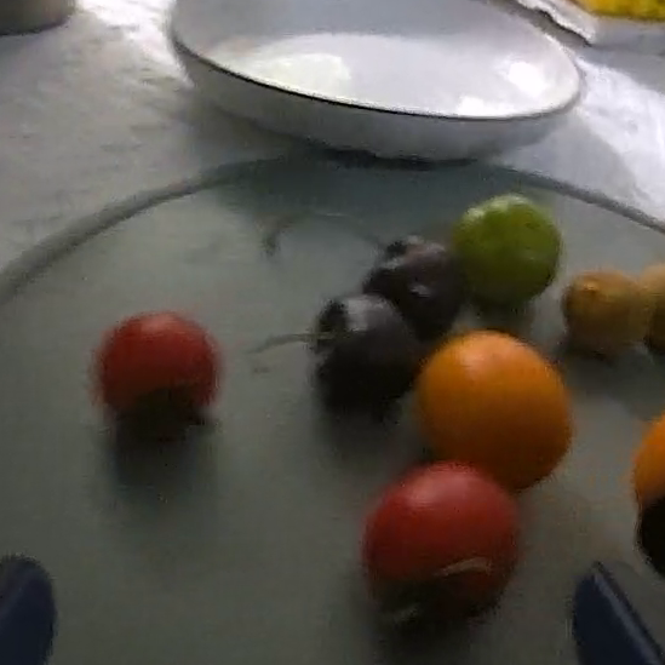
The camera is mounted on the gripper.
### In image coordinates, must the red tomato @ column 443, row 534 move up or down to reach the green fruit @ column 504, row 239?
up

### The gripper's maximum opening is 10 mm. Is the red tomato @ column 443, row 534 narrow enough to go between the fingers? (Y/N)
N

### Compared with the green fruit @ column 504, row 239, is the red tomato @ column 443, row 534 closer to the camera or farther from it?
closer

